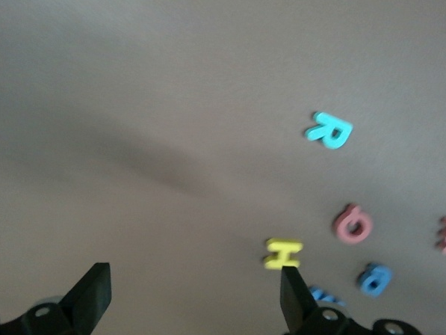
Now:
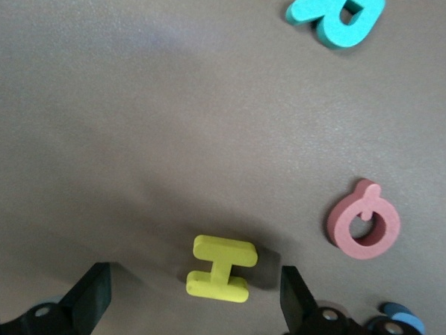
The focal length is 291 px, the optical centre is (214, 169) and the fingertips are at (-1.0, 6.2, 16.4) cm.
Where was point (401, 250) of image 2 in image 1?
[376, 235]
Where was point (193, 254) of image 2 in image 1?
[266, 248]
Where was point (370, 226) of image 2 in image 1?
[357, 226]
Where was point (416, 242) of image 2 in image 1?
[384, 231]
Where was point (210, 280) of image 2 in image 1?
[278, 259]
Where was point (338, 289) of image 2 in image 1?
[342, 259]
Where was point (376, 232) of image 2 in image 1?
[361, 229]
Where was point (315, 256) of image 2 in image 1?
[328, 243]
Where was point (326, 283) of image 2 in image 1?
[336, 256]
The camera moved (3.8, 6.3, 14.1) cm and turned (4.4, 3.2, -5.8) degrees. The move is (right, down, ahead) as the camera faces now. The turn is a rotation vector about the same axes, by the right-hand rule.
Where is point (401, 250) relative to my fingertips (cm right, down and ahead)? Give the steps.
Same point in image 1: (376, 235)
Lens distortion: small
Without the rotation = (376, 235) rotated by (-4.4, -3.2, 5.8) degrees = (350, 272)
Shift in x = 350 - 401 = -51 px
Pixels from centre = 350 - 214 = 136 px
Depth = (focal length * move right - pixels from centre * move ahead) / shift = (291 * 3.8 - 136 * 14.1) / (-51) = (1105.8 - 1917.6) / (-51) = -811.8 / (-51) = 15.9 cm
Right of the camera ~ 10.4 cm
Down from the camera ~ 4.4 cm
Offset = (right, down, depth) - fingertips = (10.4, 4.4, 15.9) - (-1.0, 6.2, 16.4) = (11.4, -1.8, -0.5) cm
Is that point where the fingertips would close? no
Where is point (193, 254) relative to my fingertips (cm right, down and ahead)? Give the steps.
Same point in image 1: (266, 248)
Lens distortion: small
Without the rotation = (266, 248) rotated by (-4.4, -3.2, 5.8) degrees = (241, 276)
Shift in x = 241 - 193 = 48 px
Pixels from centre = 241 - 214 = 27 px
Depth = (focal length * move right - pixels from centre * move ahead) / shift = (291 * 3.8 - 27 * 14.1) / 48 = (1105.8 - 380.7) / 48 = 725.1 / 48 = 15.1 cm
Right of the camera = (x - centre x) * depth / focal length = (193 - 214) * 15.1 / 291 = -1.1 cm
Down from the camera = (y - centre y) * depth / focal length = (254 - 169) * 15.1 / 291 = 4.4 cm
Offset = (right, down, depth) - fingertips = (-1.1, 4.4, 15.1) - (-1.0, 6.2, 16.4) = (-0.1, -1.8, -1.3) cm
Is that point where the fingertips would close? no
